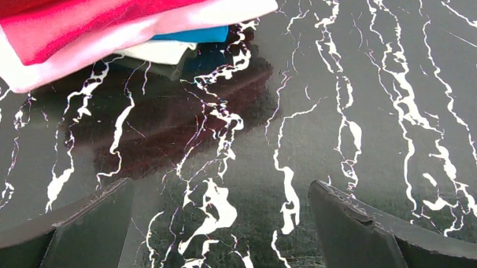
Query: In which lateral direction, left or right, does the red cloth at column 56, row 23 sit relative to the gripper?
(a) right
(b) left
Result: b
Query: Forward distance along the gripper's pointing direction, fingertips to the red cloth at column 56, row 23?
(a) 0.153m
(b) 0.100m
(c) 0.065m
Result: b
